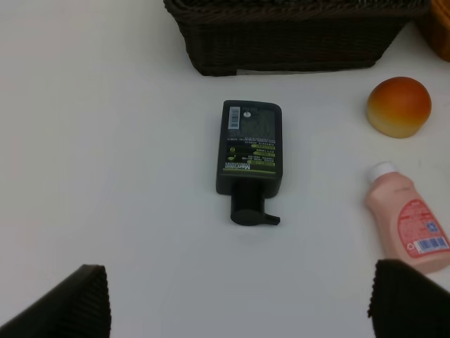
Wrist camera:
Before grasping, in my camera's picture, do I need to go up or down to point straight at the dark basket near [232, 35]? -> Per the wrist feed, pointing the jaws at the dark basket needs a move up.
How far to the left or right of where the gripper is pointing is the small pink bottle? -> The lateral move that lines the hand up with the small pink bottle is 159 mm to the right.
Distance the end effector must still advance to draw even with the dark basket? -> Looking down the gripper's axis, the fingertips are behind the dark basket by 388 mm.
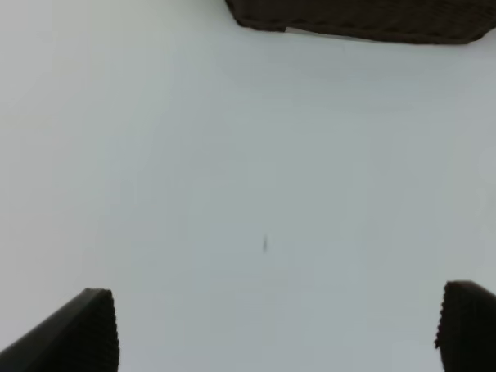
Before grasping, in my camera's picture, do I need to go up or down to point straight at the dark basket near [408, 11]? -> Per the wrist feed, pointing the jaws at the dark basket near [408, 11] needs a move up.
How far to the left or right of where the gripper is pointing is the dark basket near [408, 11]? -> The lateral move that lines the hand up with the dark basket near [408, 11] is 114 mm to the right.
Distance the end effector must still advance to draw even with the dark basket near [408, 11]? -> Looking down the gripper's axis, the fingertips are behind the dark basket near [408, 11] by 326 mm.
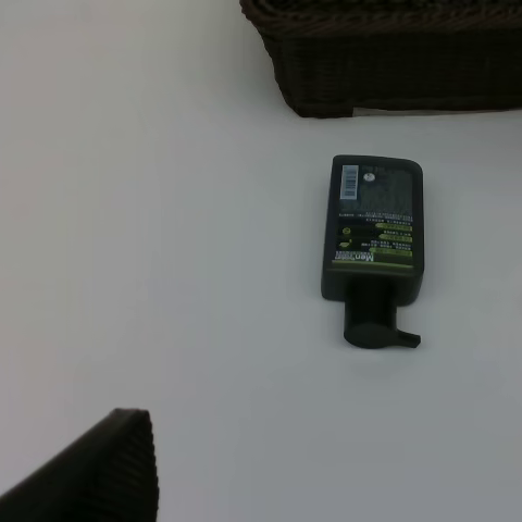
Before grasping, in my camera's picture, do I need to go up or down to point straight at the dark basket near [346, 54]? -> Per the wrist feed, pointing the jaws at the dark basket needs a move up.
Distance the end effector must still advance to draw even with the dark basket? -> Looking down the gripper's axis, the fingertips are behind the dark basket by 388 mm.
